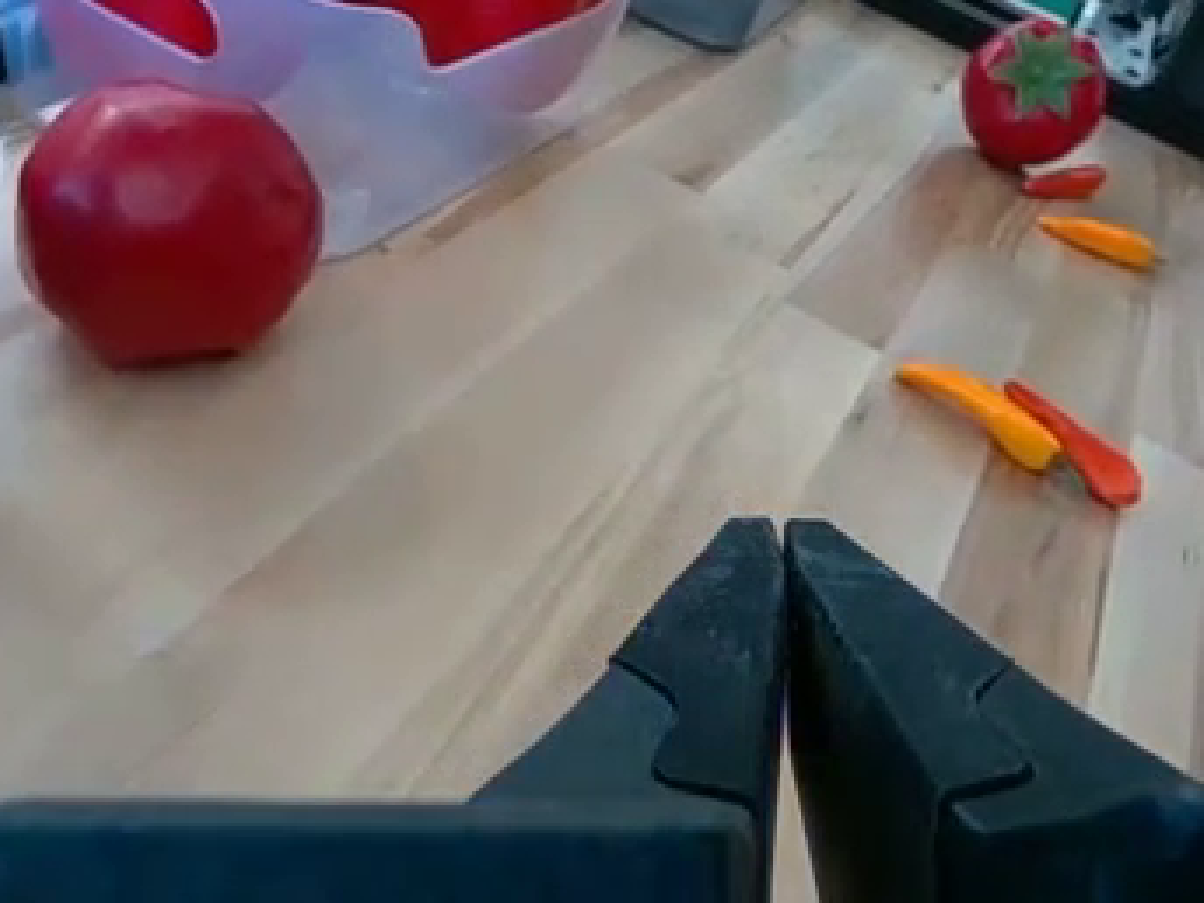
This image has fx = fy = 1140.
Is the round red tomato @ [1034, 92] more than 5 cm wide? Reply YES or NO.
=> YES.
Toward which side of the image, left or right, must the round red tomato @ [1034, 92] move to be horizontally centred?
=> Left.
